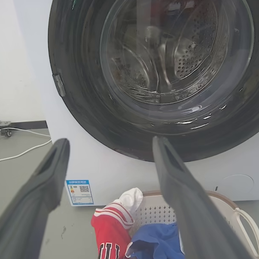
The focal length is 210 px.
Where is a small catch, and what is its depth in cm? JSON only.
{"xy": [59, 85], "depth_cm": 43.4}
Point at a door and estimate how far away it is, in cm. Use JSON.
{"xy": [182, 66], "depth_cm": 48.9}
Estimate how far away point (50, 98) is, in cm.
48.6
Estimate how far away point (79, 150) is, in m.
0.56
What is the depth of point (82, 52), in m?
0.42
